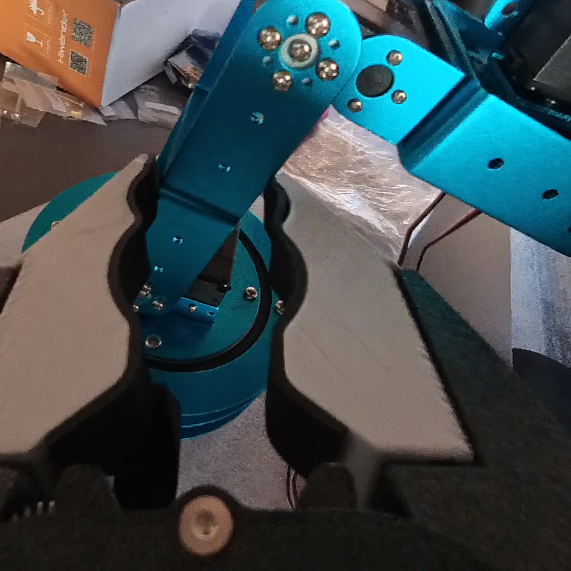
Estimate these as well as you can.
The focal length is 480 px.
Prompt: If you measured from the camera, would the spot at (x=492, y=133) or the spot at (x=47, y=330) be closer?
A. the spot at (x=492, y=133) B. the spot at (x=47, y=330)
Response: B

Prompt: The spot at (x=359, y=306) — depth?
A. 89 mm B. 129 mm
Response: A

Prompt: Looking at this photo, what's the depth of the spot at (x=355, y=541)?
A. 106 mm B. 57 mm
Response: B

